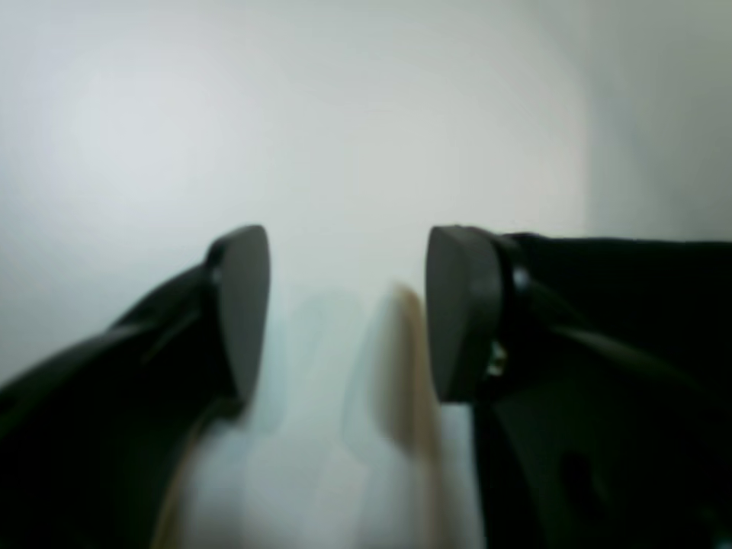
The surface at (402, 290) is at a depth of 13.0 cm.
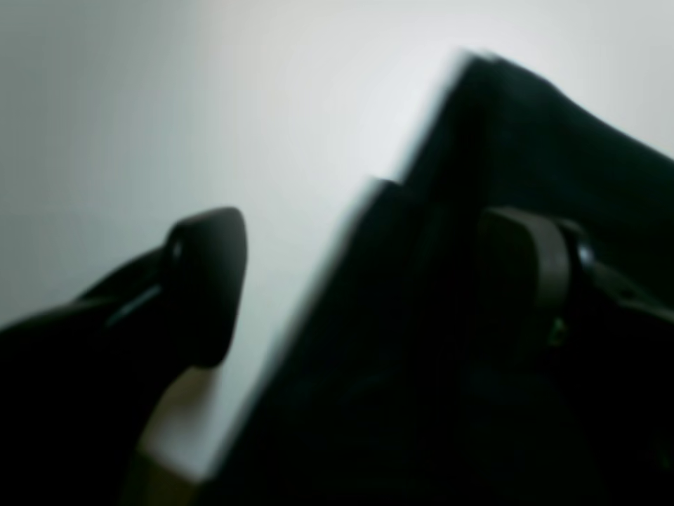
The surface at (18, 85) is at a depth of 18.3 cm.
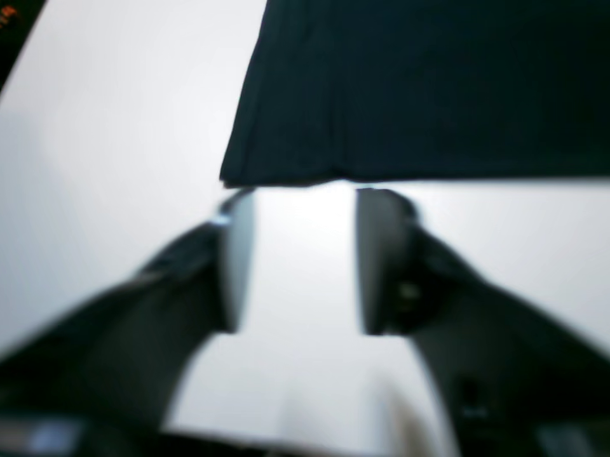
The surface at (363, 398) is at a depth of 16.1 cm.
